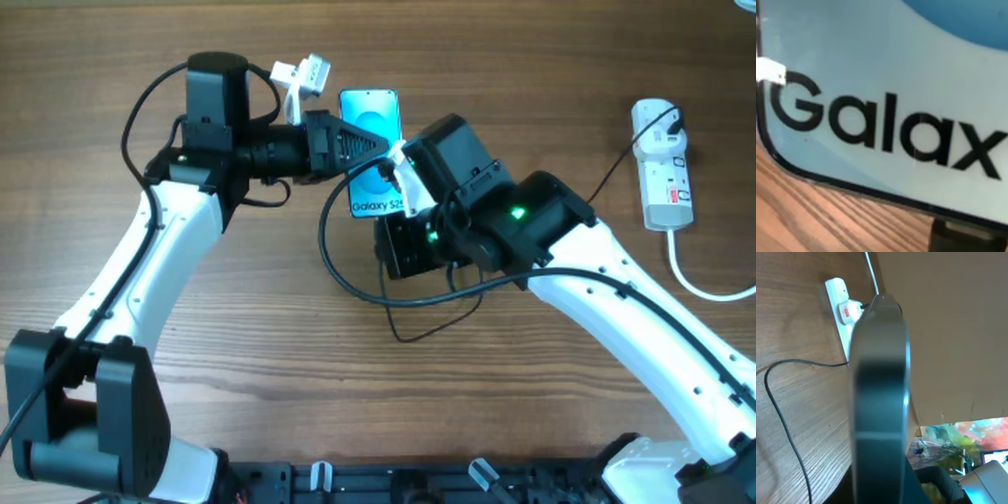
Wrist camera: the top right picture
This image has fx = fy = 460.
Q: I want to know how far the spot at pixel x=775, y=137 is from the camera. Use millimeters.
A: 71 mm
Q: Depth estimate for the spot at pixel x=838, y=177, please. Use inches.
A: 3 in
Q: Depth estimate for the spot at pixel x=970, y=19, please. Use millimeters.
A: 55 mm
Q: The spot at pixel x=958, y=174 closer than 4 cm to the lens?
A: no
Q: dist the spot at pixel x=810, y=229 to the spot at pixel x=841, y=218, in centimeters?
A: 4 cm
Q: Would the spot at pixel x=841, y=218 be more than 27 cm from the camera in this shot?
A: yes
